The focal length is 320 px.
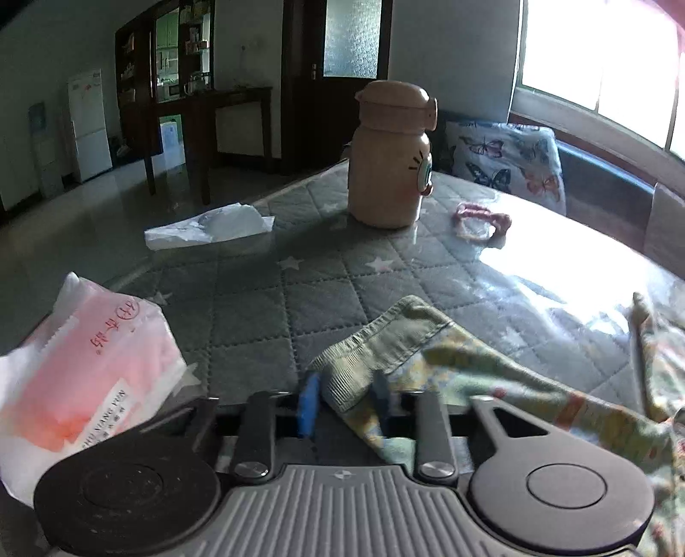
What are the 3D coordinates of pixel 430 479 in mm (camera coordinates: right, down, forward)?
(17, 36, 56)

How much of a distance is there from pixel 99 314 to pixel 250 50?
9.098 feet

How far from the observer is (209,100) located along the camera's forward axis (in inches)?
79.16

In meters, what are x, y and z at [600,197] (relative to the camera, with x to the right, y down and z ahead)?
(1.374, -0.562, 1.233)

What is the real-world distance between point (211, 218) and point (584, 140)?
2188 mm

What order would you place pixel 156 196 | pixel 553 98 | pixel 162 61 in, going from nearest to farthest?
pixel 553 98, pixel 156 196, pixel 162 61

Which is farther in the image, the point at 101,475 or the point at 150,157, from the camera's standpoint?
the point at 150,157

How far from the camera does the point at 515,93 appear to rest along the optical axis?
169.5cm

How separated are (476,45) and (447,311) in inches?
75.47

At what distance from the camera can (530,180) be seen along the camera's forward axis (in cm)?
122.9

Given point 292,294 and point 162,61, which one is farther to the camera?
point 162,61

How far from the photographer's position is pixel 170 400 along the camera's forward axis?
0.157m

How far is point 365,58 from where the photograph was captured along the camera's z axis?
186.3cm

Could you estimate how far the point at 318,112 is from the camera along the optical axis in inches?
85.47

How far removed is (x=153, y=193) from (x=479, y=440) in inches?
115.70

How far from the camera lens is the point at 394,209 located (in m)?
0.313

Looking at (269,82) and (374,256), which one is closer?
(374,256)

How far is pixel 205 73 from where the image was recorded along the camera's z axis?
84.25 inches

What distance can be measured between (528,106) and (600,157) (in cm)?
66.0

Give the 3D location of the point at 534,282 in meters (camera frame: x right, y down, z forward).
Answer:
(0.183, -0.018, 0.269)

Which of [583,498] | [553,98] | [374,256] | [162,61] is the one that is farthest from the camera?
[162,61]

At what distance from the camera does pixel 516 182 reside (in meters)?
1.239

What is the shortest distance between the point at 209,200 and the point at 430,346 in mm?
2223
